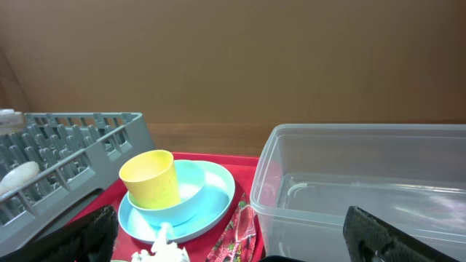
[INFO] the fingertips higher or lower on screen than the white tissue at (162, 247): Higher.
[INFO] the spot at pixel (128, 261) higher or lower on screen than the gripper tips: Lower.
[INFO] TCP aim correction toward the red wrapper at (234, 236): 0 cm right / 18 cm down.
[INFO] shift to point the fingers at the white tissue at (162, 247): 8 cm left / 17 cm down.
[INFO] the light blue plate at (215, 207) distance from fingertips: 27 cm.
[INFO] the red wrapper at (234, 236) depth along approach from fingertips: 15 cm.
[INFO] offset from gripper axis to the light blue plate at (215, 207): 3 cm left / 18 cm down.
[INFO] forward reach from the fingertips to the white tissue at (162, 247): 12 cm.
